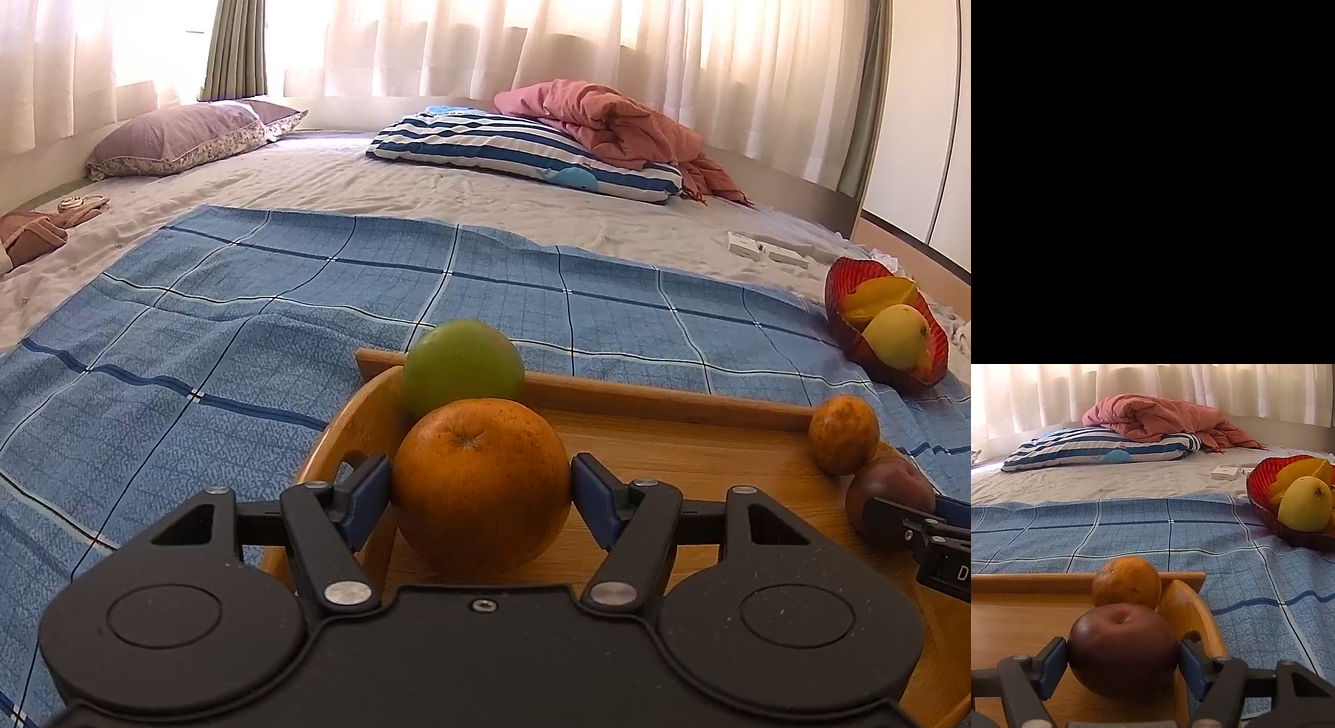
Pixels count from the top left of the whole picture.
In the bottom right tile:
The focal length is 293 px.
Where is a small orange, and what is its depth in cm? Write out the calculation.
Location: (1126, 580)
Edges: (1093, 579), (1161, 583)
Span in the image = √((1161 - 1093)² + (583 - 579)²) = 68 px
Actual span ≈ 5.0 cm
Distance = focal length × actual span / span in the image = 293 × 5.0 / 68 = 21.5 cm
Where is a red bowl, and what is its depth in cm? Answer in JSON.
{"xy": [1310, 536], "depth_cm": 31.2}
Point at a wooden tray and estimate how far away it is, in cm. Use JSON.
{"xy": [982, 625], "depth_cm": 23.0}
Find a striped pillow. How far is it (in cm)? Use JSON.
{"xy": [1103, 449], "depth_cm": 88.4}
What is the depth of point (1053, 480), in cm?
74.5
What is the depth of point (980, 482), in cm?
89.4
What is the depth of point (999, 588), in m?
0.268
